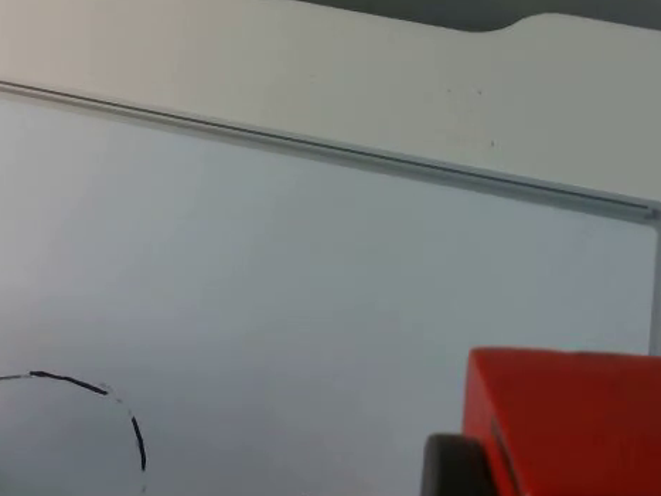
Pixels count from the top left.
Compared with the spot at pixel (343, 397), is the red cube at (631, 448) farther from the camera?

No

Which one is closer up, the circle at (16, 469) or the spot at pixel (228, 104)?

The circle at (16, 469)

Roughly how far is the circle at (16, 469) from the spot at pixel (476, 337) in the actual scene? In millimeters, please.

Approximately 260 mm

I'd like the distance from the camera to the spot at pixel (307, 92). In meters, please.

Approximately 0.570 m

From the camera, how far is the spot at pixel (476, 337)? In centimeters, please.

Approximately 48.8 cm

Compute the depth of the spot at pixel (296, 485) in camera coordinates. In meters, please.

Approximately 0.454 m

